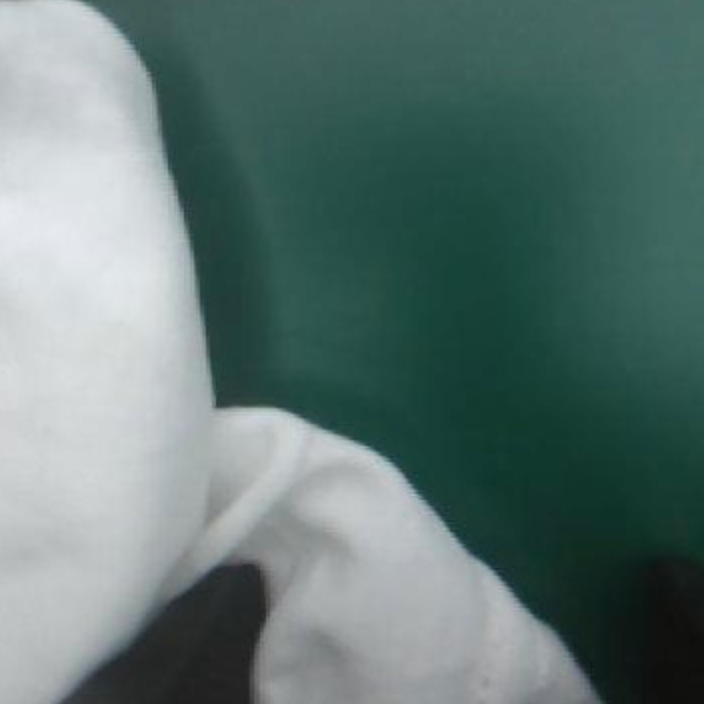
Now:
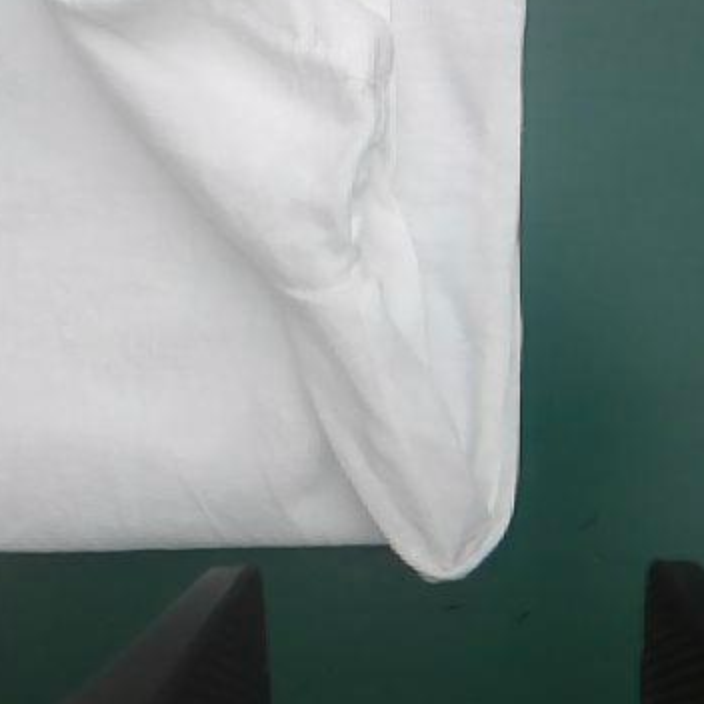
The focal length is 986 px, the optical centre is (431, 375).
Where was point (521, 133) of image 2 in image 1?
out of view
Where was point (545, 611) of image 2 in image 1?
out of view
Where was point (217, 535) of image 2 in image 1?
out of view
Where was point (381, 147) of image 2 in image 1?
out of view
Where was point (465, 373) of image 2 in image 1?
out of view
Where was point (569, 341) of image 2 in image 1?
out of view
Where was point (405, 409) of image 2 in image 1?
out of view
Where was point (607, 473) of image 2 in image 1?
out of view
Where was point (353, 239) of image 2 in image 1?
out of view
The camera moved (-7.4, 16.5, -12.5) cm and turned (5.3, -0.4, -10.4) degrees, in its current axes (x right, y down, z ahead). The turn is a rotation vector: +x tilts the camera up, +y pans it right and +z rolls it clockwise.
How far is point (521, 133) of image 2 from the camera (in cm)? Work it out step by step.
Match in image 1: out of view, so can't triangulate
Depth ≈ 25.8 cm
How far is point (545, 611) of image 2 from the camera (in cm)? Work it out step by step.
Match in image 1: out of view, so can't triangulate
Depth ≈ 26.9 cm
